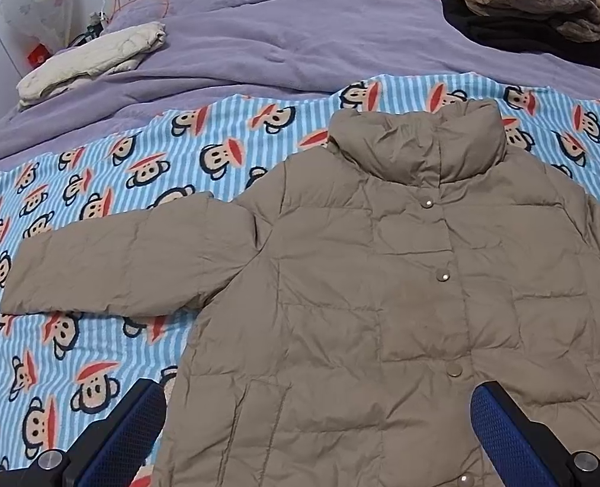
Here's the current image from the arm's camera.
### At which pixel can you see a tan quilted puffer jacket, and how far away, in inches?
x=371, y=322, 13.5 in

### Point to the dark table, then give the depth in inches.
I'd need a view that shows the dark table, and this one doesn't.

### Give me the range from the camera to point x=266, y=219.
16.8 in

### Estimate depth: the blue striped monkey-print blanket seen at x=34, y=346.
16.1 in

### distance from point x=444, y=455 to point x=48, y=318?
20.4 in

